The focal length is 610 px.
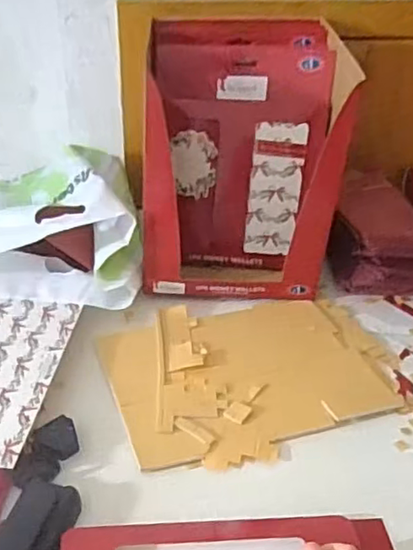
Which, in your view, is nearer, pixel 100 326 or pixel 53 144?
pixel 100 326

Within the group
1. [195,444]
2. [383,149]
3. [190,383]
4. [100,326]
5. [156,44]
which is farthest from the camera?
[383,149]

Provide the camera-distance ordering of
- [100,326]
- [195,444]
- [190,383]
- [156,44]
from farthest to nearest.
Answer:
[156,44] > [100,326] > [190,383] > [195,444]

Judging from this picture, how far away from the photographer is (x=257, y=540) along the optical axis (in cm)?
45.3

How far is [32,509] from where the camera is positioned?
1.478 feet

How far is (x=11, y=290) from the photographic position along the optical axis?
681 mm

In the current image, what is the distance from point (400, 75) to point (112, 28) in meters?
0.36

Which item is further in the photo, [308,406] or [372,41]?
[372,41]

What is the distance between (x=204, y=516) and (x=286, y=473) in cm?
8.6

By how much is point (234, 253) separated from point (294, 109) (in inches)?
6.71

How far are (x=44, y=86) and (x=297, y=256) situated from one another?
1.388 feet

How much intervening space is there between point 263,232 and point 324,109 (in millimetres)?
145

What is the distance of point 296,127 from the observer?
73.3 centimetres

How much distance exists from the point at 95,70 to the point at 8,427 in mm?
516

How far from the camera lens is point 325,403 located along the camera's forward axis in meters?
0.58

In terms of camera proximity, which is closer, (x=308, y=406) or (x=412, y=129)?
(x=308, y=406)

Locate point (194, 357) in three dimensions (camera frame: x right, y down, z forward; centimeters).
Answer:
(-1.3, 8.8, 62.5)

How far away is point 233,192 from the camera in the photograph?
0.76 m

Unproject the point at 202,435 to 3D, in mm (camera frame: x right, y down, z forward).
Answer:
(-3, 148, 540)

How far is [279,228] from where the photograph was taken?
760 millimetres

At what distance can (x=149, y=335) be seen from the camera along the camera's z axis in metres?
0.66

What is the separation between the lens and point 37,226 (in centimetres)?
66.9

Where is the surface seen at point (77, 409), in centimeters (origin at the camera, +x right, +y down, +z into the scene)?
(-12.5, 13.1, 56.6)
